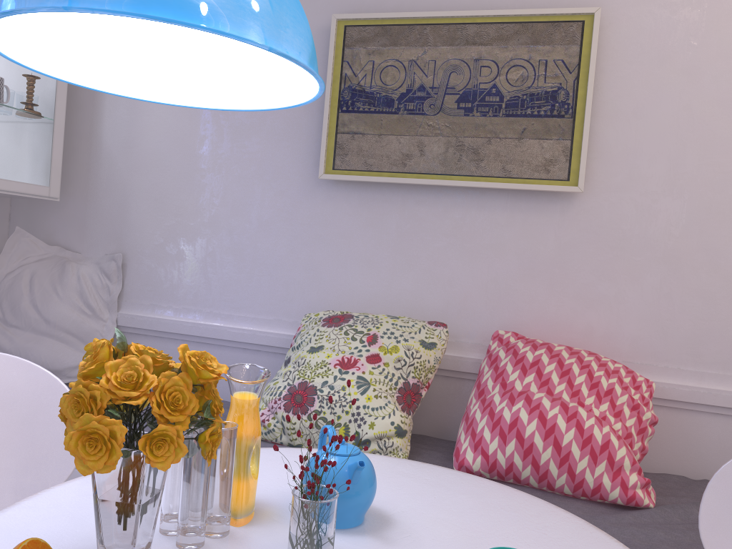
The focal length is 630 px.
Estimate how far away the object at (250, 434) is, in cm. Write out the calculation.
Edges: (247, 363), (247, 523)
Actual size ≈ 29.2 cm
Size in the image = 523 − 363 = 160 px
Distance from the camera = focal length × actual size / size in the image = 630 × 29.2 / 160 = 115.0 cm
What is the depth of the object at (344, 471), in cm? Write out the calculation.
Edges: (331, 425), (356, 526)
Actual size ≈ 19.6 cm
Size in the image = √((356 − 331)² + (526 − 425)²) = 104 px
Distance from the camera = focal length × actual size / size in the image = 630 × 19.6 / 104 = 118.7 cm
